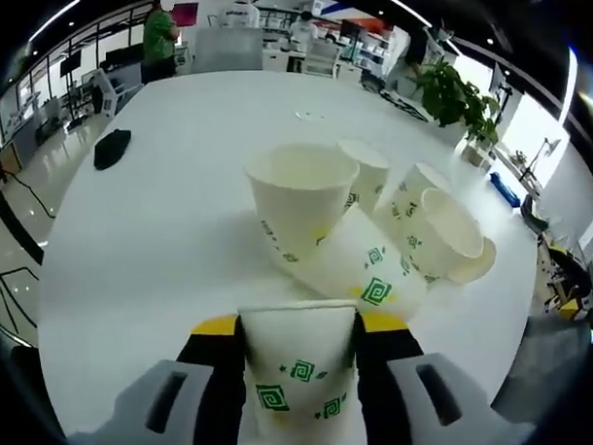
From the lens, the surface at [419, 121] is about 70 cm away.
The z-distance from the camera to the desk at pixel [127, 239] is 16 cm.
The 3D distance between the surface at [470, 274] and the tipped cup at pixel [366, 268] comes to 18 cm.
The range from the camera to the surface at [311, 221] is 12 cm.
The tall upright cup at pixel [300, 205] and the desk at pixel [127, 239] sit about 19 cm from each other.
